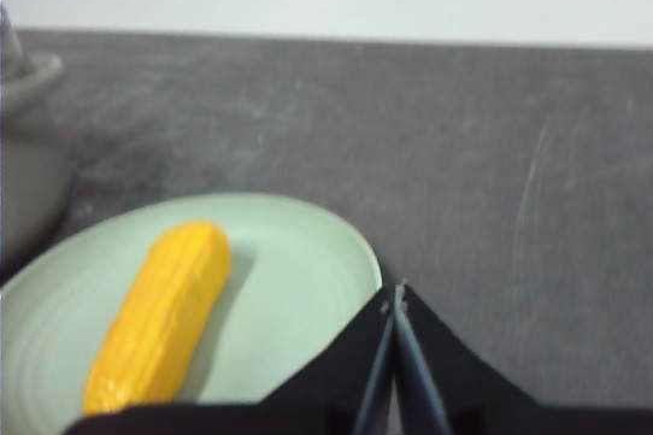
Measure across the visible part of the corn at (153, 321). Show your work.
Actual size ~ 3.9 cm
Edges: (122, 307), (197, 342)
Size in pixels = sqrt((197 - 122)**2 + (342 - 307)**2) = 83 px
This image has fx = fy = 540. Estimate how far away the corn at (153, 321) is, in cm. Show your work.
Distance = focal length * actual size / size in pixels = 540 * 3.9 / 83 = 25.4 cm
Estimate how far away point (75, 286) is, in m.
0.314
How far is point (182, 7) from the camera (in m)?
0.795
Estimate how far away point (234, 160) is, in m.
0.464
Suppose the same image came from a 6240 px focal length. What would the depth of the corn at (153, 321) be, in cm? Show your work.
Distance = focal length * actual size / size in pixels = 6240 * 3.9 / 83 = 293.2 cm
